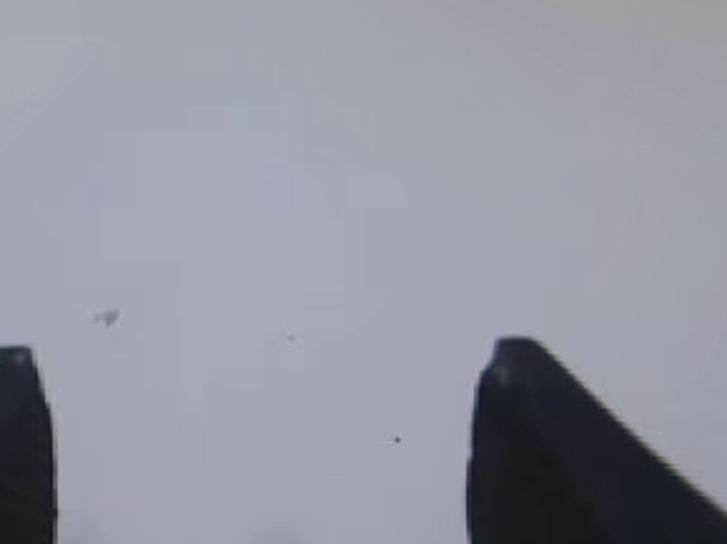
Q: Report the depth value at the spot at pixel (211,209). Give it in millimetres. Digits only.
A: 404
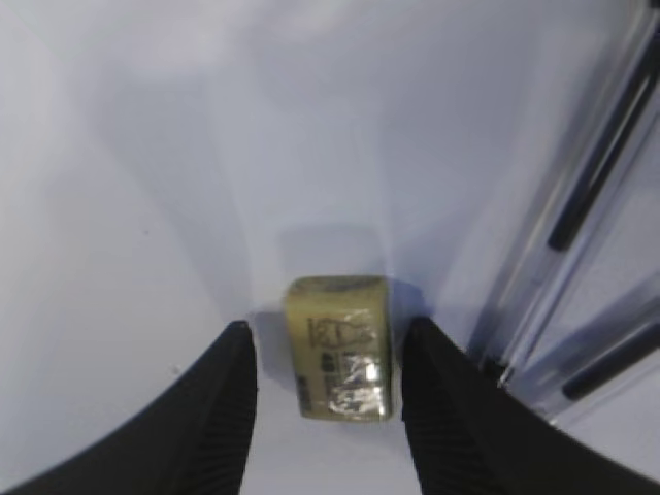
Q: Report the depth value at the pen at pixel (588,206). Give it in millimetres. Digits only.
A: 101
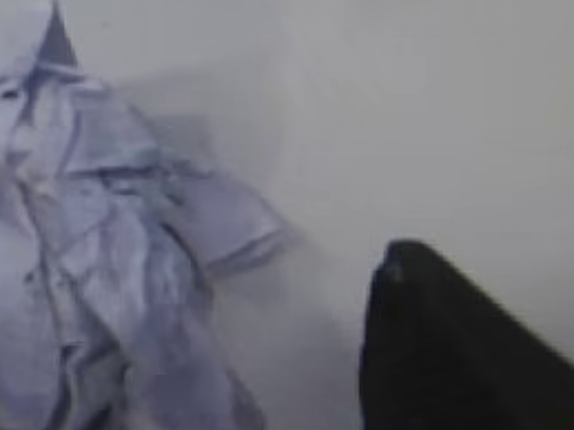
Q: Report the depth value at the waste paper at pixel (36,302). Give it in millimetres. Digits only.
A: 118
